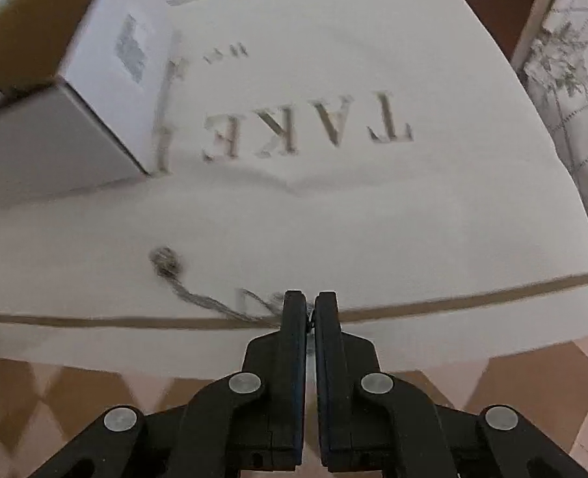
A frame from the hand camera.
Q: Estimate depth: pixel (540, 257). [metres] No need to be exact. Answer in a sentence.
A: The distance from the camera to pixel (540, 257) is 0.14 meters.
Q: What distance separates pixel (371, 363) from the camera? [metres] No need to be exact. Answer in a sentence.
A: The camera is separated from pixel (371, 363) by 0.09 meters.
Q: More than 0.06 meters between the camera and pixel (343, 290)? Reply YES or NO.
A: YES
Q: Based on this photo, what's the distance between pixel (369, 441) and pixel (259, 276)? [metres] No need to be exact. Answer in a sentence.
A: The distance of pixel (369, 441) from pixel (259, 276) is about 0.10 meters.
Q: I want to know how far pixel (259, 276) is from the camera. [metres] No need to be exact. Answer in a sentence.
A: From where the picture was taken, pixel (259, 276) is about 0.16 meters away.
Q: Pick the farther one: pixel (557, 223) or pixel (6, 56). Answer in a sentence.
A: Comparing pixel (6, 56) and pixel (557, 223), the more distant object is pixel (6, 56).
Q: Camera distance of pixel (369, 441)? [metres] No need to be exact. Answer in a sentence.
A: Pixel (369, 441) lies at roughly 0.07 meters from the camera.
